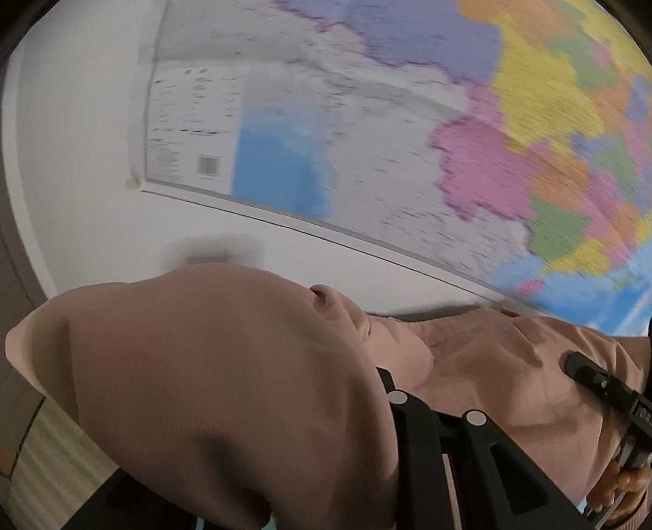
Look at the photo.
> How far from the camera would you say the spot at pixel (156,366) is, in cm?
~6.0 centimetres
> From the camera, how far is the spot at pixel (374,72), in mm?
~167 millimetres
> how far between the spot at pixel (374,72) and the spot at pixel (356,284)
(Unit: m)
~0.218 metres
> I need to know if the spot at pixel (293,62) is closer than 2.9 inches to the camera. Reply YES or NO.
NO
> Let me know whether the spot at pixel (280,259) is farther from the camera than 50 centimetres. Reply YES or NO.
NO
